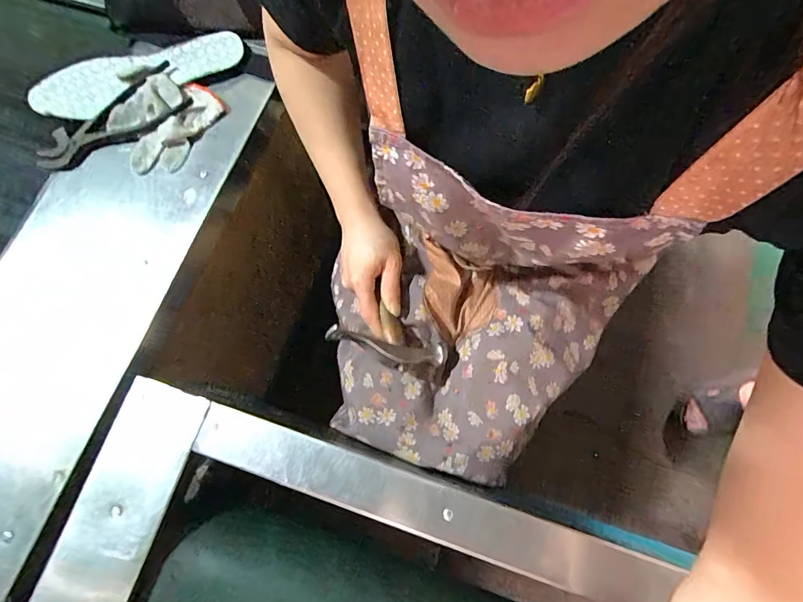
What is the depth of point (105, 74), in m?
0.523
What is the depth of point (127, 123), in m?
0.508
